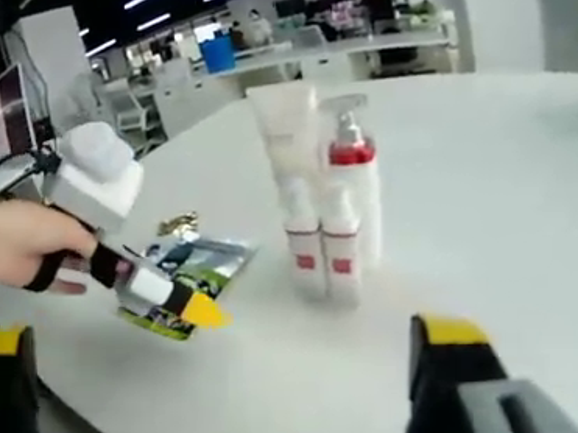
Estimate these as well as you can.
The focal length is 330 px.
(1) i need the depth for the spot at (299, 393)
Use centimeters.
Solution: I'd say 22 centimeters.
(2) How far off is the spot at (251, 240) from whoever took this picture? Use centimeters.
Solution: 41 centimeters or so.
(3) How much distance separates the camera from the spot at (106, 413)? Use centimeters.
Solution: Roughly 21 centimeters from the viewpoint.
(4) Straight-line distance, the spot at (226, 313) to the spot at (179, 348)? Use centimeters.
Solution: Estimated: 6 centimeters.
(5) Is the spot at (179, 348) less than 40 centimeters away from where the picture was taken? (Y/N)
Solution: Y
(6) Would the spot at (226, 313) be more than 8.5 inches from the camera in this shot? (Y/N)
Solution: Y
